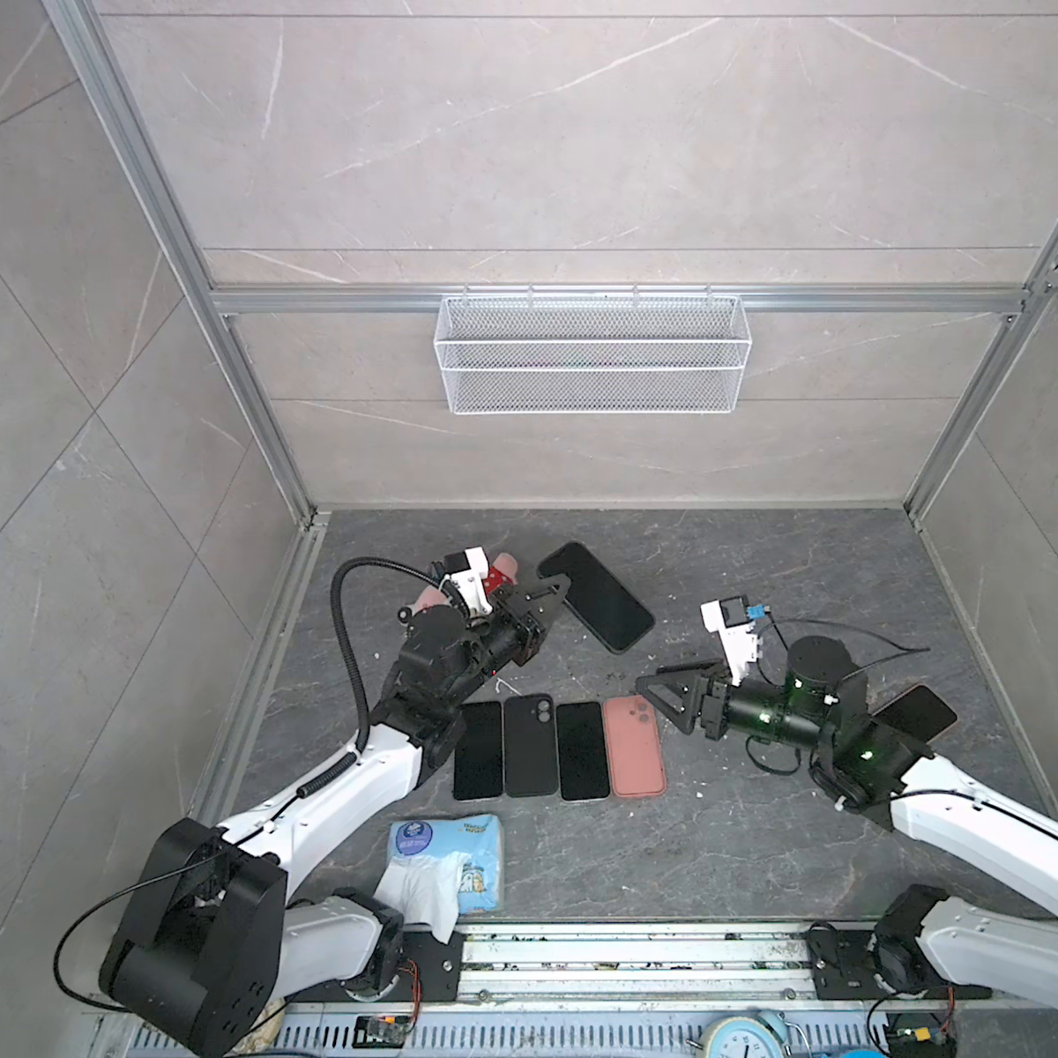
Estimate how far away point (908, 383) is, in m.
1.075
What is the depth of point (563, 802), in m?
0.872
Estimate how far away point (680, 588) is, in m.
1.113
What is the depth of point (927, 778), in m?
0.557
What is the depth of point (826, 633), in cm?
105.9
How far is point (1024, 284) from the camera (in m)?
0.941
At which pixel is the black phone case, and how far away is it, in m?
(531, 734), 0.927 m
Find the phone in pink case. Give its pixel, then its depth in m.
(583, 763), 0.906 m
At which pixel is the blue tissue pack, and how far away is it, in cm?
(479, 837), 79.5 cm
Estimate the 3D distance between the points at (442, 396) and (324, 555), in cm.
42.0
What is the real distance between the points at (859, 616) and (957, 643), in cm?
15.7
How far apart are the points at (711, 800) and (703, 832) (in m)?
0.046
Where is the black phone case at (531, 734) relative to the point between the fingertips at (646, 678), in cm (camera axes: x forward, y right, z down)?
19.4, -14.7, 11.7
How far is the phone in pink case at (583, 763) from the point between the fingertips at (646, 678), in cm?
24.1
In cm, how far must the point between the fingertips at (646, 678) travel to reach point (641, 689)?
3.5
